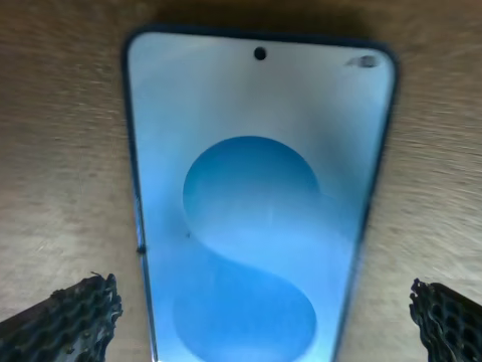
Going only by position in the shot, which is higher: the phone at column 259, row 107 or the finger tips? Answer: The phone at column 259, row 107
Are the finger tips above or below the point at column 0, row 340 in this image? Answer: Above
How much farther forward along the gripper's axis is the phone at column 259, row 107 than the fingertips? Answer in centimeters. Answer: Approximately 2.4 centimeters
